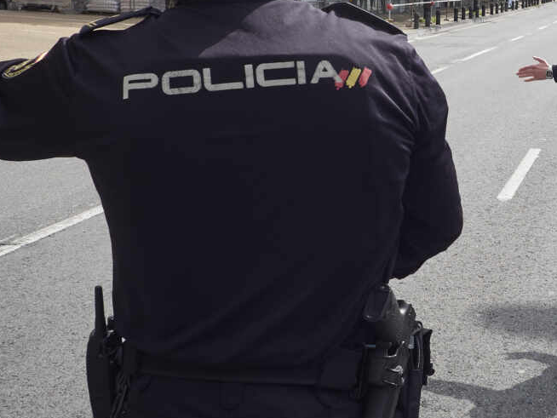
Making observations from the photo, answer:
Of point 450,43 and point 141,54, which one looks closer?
point 141,54

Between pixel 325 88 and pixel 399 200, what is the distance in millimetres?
284

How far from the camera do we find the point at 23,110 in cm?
180

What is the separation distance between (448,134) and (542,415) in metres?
7.82

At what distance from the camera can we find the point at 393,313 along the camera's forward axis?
72.4 inches

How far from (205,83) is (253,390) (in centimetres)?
55

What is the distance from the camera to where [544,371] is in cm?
461

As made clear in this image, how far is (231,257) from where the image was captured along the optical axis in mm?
1711

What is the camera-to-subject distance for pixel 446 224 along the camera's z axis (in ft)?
6.38

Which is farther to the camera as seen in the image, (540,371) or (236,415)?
(540,371)

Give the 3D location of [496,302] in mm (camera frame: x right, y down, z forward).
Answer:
(1308, 564, 5593)

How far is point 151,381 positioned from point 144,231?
29cm

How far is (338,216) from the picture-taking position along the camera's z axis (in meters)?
1.71

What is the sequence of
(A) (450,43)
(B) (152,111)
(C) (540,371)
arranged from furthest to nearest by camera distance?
1. (A) (450,43)
2. (C) (540,371)
3. (B) (152,111)

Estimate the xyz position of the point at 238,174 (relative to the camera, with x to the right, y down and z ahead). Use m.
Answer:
(-0.07, -0.06, 1.67)

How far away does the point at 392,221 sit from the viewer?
5.90ft

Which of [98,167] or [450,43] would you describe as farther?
[450,43]

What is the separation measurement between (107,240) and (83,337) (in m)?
1.85

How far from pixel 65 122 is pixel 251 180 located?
14.7 inches

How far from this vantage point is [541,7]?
2477 inches

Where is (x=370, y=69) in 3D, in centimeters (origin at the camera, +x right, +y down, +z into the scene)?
(17, -26, 171)

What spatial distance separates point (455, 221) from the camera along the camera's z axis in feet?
6.43

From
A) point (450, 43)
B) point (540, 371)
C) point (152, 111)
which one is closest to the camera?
point (152, 111)
